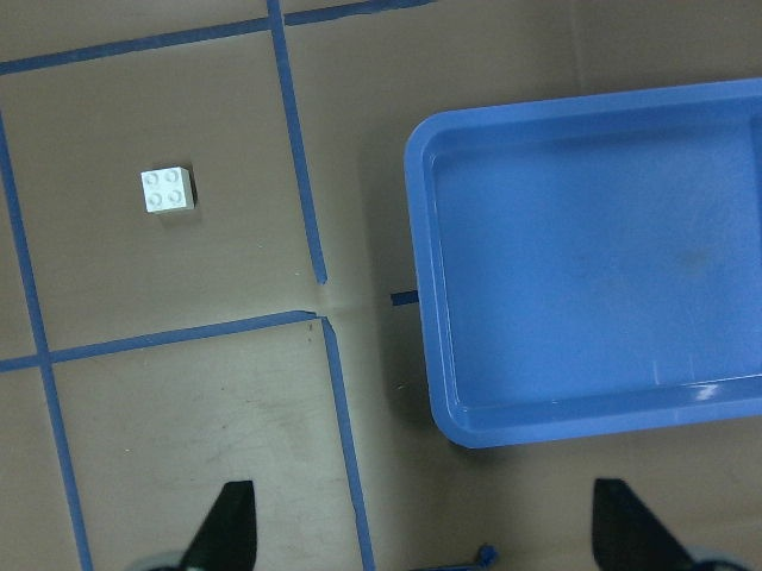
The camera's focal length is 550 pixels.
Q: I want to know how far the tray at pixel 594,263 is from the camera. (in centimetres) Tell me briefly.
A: From the viewpoint of this photo, the tray at pixel 594,263 is 46 centimetres away.
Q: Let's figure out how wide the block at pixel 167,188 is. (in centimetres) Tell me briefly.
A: For the block at pixel 167,188, the width is 4 centimetres.
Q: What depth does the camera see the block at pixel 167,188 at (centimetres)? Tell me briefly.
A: The distance between the lens and the block at pixel 167,188 is 44 centimetres.
